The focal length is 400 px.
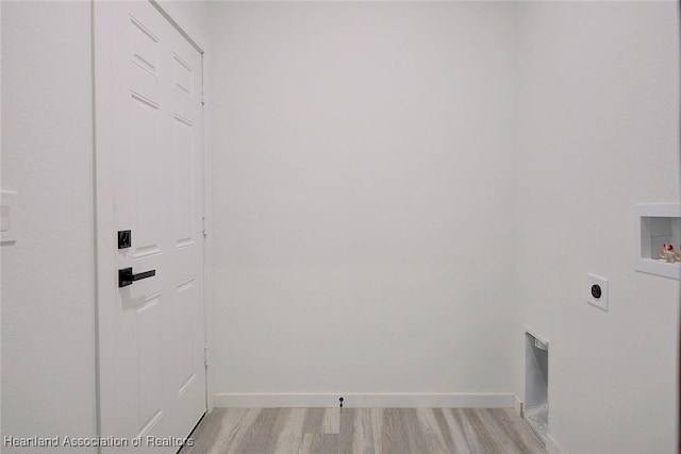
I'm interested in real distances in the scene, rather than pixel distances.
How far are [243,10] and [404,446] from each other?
2611 millimetres

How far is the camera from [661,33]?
125cm

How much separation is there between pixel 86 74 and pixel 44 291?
0.71m

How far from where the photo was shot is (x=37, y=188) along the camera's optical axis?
111cm

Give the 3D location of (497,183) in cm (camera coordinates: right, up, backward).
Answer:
(95, 26, -239)

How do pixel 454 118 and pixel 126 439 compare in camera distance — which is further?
pixel 454 118

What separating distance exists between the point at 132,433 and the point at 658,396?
1878mm

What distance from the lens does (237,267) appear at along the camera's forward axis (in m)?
2.42

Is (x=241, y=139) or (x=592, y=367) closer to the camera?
(x=592, y=367)

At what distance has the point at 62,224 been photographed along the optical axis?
1198mm

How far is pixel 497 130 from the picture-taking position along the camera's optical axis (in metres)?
2.38

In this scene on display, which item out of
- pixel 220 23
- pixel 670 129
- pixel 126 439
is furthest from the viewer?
pixel 220 23

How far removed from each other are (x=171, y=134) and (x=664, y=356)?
2.12 meters

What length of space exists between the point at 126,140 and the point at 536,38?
207cm

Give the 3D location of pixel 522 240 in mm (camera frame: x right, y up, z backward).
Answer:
(1062, -80, -2299)

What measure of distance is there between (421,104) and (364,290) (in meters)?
1.18

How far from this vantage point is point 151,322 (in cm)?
171

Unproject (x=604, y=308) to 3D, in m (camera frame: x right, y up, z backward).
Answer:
(1.02, -0.32, -1.52)

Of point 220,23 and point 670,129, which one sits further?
point 220,23

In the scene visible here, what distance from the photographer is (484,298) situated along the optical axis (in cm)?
241

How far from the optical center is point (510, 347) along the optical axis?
95.4 inches

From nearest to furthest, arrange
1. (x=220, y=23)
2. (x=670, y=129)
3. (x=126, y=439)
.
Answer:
(x=670, y=129) → (x=126, y=439) → (x=220, y=23)

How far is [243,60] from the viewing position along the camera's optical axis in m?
2.38
